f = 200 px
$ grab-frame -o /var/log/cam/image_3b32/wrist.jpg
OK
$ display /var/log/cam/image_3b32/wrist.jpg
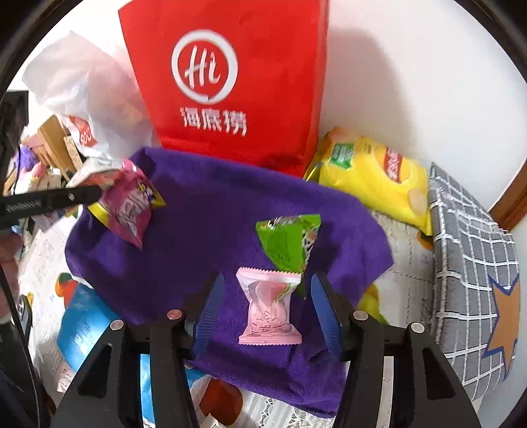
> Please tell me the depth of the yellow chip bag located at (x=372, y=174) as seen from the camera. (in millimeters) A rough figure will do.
215 mm.
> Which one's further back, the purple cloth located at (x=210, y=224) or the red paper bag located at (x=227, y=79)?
The purple cloth.
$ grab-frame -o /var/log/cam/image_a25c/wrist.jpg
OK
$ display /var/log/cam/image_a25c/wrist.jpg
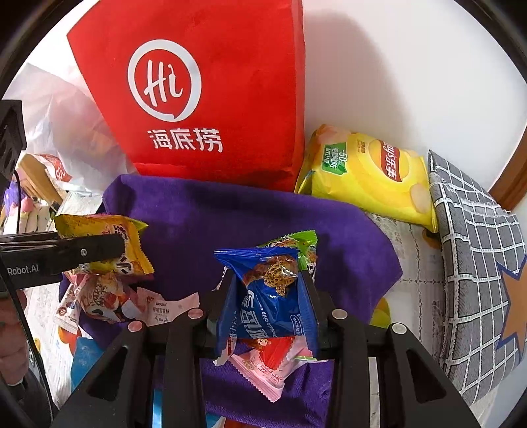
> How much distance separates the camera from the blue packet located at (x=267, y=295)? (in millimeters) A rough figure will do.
110 mm.
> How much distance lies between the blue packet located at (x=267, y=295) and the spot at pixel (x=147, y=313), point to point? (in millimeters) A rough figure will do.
126 mm.
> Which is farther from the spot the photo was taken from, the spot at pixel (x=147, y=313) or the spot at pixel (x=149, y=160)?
The spot at pixel (x=149, y=160).
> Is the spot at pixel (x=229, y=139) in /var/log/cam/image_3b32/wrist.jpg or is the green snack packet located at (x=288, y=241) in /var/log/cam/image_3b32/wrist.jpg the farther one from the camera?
The spot at pixel (x=229, y=139) in /var/log/cam/image_3b32/wrist.jpg.
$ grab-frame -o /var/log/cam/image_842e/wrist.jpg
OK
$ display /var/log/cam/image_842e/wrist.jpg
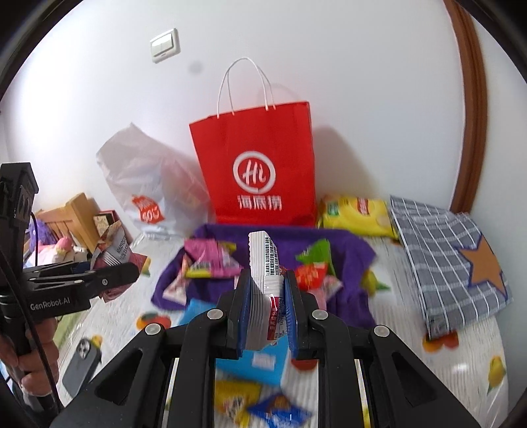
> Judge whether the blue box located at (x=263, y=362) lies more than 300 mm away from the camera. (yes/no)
No.
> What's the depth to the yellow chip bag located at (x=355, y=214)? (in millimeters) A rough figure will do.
407 mm.
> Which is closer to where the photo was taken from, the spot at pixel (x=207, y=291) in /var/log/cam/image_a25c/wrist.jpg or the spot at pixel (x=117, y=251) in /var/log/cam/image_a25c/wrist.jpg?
The spot at pixel (x=117, y=251) in /var/log/cam/image_a25c/wrist.jpg.
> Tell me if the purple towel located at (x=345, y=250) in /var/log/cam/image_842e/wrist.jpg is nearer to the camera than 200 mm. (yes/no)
No.
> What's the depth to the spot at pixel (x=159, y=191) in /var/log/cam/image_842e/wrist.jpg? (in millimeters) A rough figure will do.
393 mm.
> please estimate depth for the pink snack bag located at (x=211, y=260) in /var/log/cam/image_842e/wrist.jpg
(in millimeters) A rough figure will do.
343 mm.
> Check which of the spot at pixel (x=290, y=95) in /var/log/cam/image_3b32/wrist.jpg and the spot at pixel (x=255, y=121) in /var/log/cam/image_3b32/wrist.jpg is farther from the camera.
The spot at pixel (x=255, y=121) in /var/log/cam/image_3b32/wrist.jpg.
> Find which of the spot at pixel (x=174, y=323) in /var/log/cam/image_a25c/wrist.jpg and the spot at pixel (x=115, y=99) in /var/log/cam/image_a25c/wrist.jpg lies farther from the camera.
The spot at pixel (x=115, y=99) in /var/log/cam/image_a25c/wrist.jpg.
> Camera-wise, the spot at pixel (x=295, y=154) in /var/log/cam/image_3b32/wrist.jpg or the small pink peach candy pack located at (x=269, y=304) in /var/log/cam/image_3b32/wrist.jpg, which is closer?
The small pink peach candy pack located at (x=269, y=304) in /var/log/cam/image_3b32/wrist.jpg.
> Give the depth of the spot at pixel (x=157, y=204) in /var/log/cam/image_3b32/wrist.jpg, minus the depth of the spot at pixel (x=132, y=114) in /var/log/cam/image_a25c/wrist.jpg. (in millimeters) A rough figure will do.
59 mm.
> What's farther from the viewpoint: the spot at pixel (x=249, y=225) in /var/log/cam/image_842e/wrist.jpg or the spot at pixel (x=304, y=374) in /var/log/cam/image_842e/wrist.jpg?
The spot at pixel (x=249, y=225) in /var/log/cam/image_842e/wrist.jpg.
